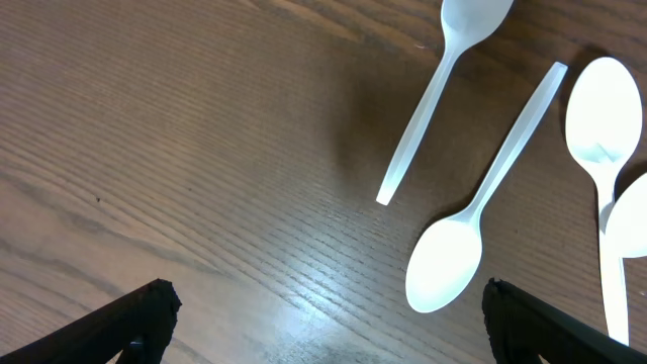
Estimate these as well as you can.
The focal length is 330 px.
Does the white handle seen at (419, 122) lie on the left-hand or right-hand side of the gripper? right
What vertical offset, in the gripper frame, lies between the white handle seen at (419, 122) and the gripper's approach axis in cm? 1.5 centimetres up
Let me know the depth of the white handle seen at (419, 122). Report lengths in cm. 20.6 centimetres
